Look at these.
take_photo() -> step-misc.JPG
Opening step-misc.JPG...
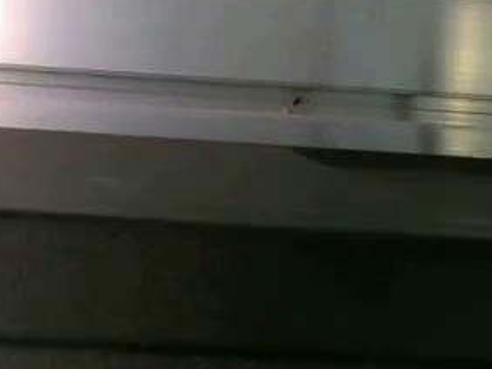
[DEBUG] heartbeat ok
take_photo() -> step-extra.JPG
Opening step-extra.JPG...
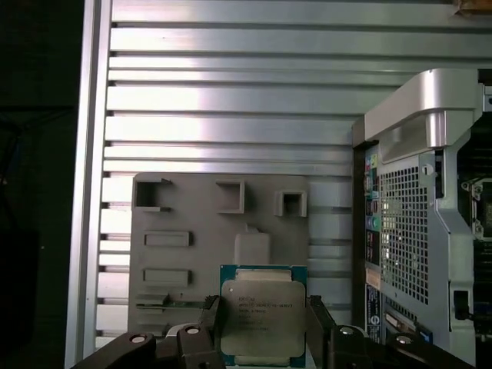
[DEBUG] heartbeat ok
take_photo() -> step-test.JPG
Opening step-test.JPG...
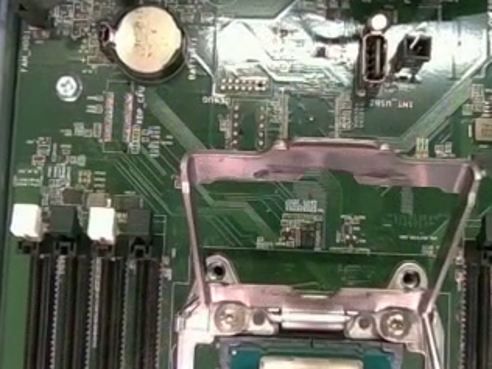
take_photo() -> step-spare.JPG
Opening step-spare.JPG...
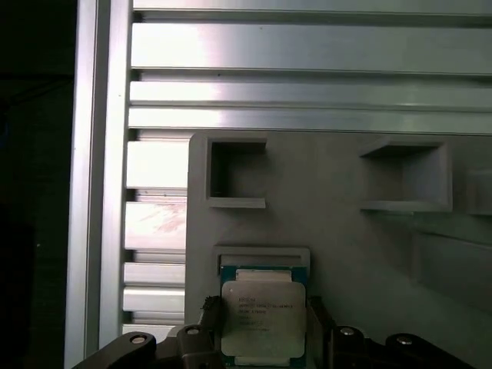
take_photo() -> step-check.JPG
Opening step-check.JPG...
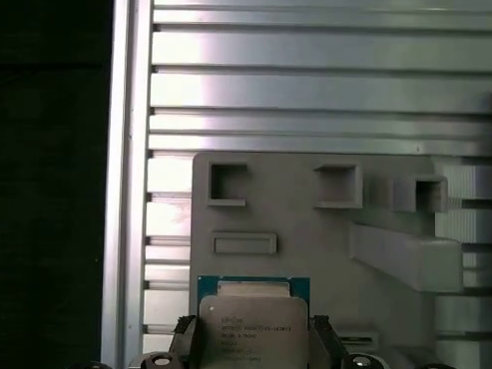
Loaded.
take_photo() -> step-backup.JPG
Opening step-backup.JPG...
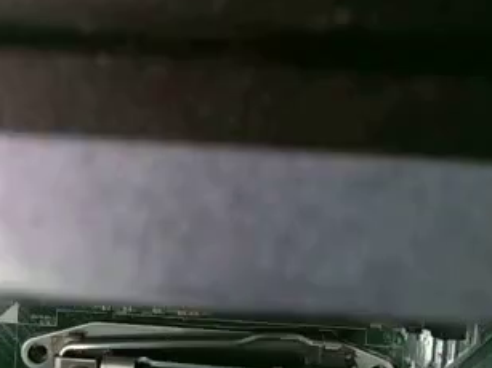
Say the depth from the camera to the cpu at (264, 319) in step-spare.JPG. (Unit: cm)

15.4 centimeters

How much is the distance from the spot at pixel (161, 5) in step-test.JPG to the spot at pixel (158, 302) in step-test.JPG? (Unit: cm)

8.7 centimeters

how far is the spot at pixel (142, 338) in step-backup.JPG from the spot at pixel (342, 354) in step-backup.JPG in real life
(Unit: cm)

5.5 centimeters

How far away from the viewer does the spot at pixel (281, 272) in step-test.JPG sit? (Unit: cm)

18.0 centimeters

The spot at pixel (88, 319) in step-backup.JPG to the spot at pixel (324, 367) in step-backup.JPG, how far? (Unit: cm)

6.6 centimeters

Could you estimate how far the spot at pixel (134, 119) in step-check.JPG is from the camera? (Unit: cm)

36.4 centimeters

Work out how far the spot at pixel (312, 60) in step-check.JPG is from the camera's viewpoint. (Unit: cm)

36.6 centimeters

